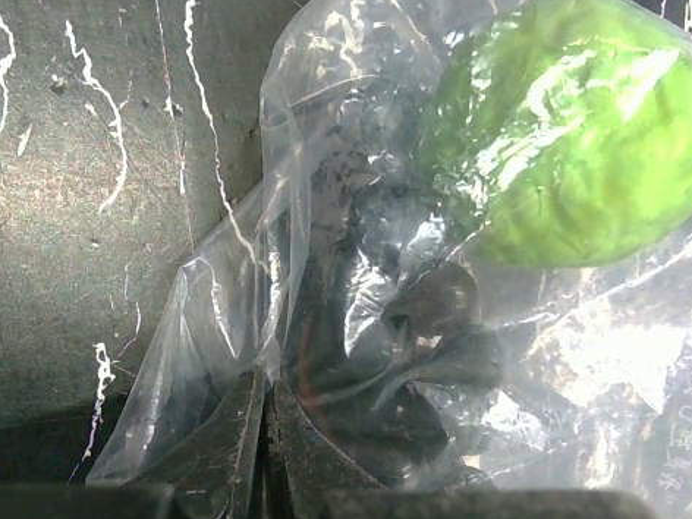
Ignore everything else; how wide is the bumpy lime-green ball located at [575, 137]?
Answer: 75 mm
